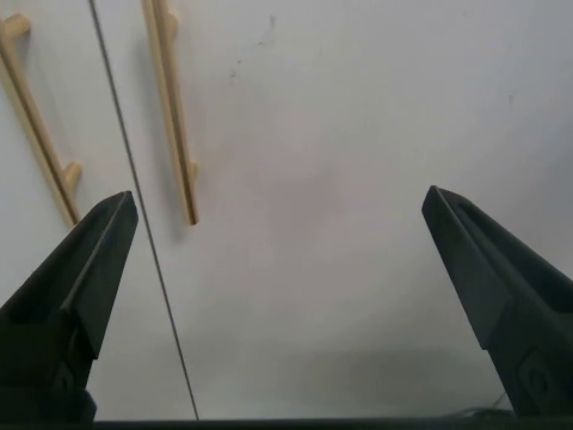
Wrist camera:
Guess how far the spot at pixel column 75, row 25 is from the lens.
I'd say 18.3 cm.

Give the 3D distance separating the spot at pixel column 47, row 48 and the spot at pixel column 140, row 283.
roughly 17.3 cm

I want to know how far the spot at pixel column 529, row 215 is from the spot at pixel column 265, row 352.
Close to 25.1 cm.

